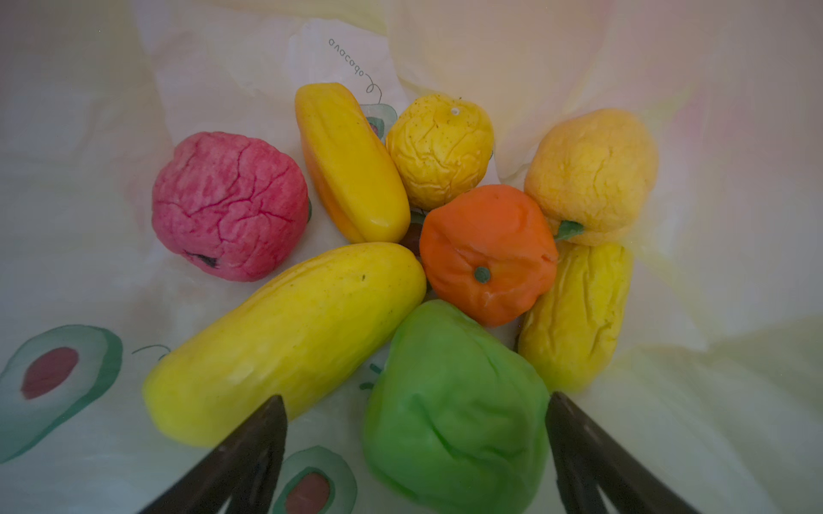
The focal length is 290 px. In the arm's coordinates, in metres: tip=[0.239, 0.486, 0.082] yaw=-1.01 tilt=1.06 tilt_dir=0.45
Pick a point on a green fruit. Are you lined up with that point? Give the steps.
Green fruit: pixel (455, 410)
Spot straight below the gripper: (409, 410)
Offset right in the image: about 0.017 m
Offset up in the image: about 0.000 m
Image right, in the arm's axes = (cos(yaw), sin(yaw)) = (cos(-1.01), sin(-1.01)) = (0.532, -0.847)
Image up, in the arm's axes = (-sin(yaw), cos(yaw)) = (0.847, 0.532)
Move = offset right * image right + offset up * image up = 0.017 * (0.532, -0.847) + 0.000 * (0.847, 0.532) = (0.009, -0.014) m
New position = tip + move = (0.239, 0.486) + (0.009, -0.014) = (0.248, 0.472) m
Length of the move = sqrt(0.009^2 + (-0.014)^2) = 0.017 m
Lined up (within 0.02 m)? 0.017 < 0.02, so yes
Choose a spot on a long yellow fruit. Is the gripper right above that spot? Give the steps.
Long yellow fruit: pixel (286, 343)
Spot straight below the gripper: (409, 410)
Offset right in the image: about -0.046 m
Offset up in the image: about 0.022 m
Image right, in the arm's axes = (cos(yaw), sin(yaw)) = (cos(-1.01), sin(-1.01)) = (0.532, -0.847)
Image up, in the arm's axes = (-sin(yaw), cos(yaw)) = (0.847, 0.532)
Move = offset right * image right + offset up * image up = -0.046 * (0.532, -0.847) + 0.022 * (0.847, 0.532) = (-0.006, 0.051) m
New position = tip + move = (0.239, 0.486) + (-0.006, 0.051) = (0.233, 0.537) m
Length of the move = sqrt((-0.006)^2 + 0.051^2) = 0.051 m
Lined up (within 0.02 m)? 0.051 >= 0.02, so no
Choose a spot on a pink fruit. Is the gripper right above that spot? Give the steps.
Pink fruit: pixel (230, 204)
Spot straight below the gripper: (409, 410)
Offset right in the image: about -0.080 m
Offset up in the image: about 0.075 m
Image right, in the arm's axes = (cos(yaw), sin(yaw)) = (cos(-1.01), sin(-1.01)) = (0.532, -0.847)
Image up, in the arm's axes = (-sin(yaw), cos(yaw)) = (0.847, 0.532)
Move = offset right * image right + offset up * image up = -0.080 * (0.532, -0.847) + 0.075 * (0.847, 0.532) = (0.021, 0.108) m
New position = tip + move = (0.239, 0.486) + (0.021, 0.108) = (0.260, 0.594) m
Length of the move = sqrt(0.021^2 + 0.108^2) = 0.110 m
Lined up (within 0.02 m)? 0.110 >= 0.02, so no
